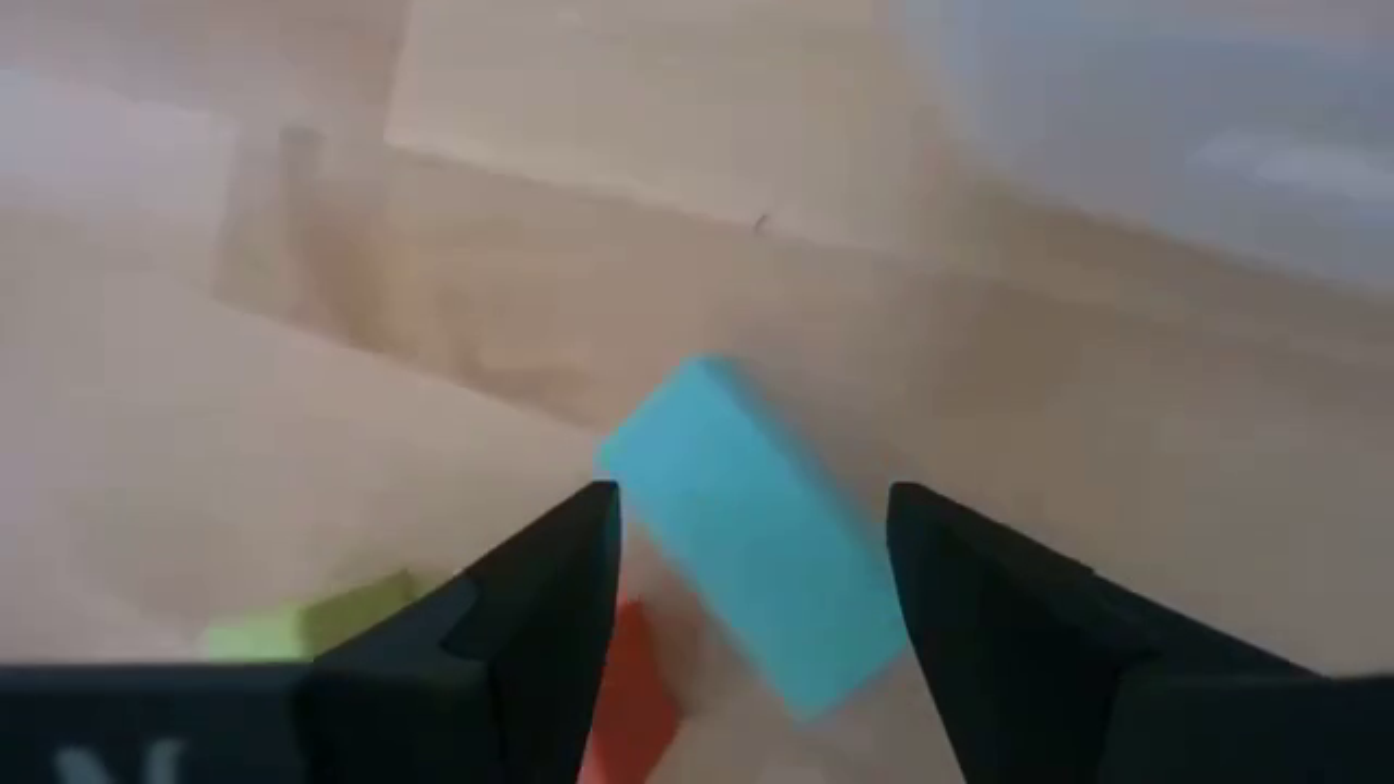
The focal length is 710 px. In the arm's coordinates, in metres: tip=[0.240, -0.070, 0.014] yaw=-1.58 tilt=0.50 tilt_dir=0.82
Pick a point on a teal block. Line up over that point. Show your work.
Teal block: pixel (754, 562)
Going straight down, the gripper lands at: (786, 490)
Offset right in the image ~ -0.006 m
Offset up in the image ~ -0.013 m
Image right, in the arm's axes = (cos(yaw), sin(yaw)) = (cos(-1.58), sin(-1.58)) = (-0.009, -1.000)
Image up, in the arm's axes = (-sin(yaw), cos(yaw)) = (1.000, -0.009)
Move = offset right * image right + offset up * image up = -0.006 * (-0.009, -1.000) + (-0.013) * (1.000, -0.009) = (-0.013, 0.006) m
New position = tip + move = (0.240, -0.070) + (-0.013, 0.006) = (0.227, -0.064) m
Distance to move = sqrt((-0.013)**2 + 0.006**2) = 0.014 m
Lined up before the move (within 0.02 m)? 0.014 < 0.02, so yes
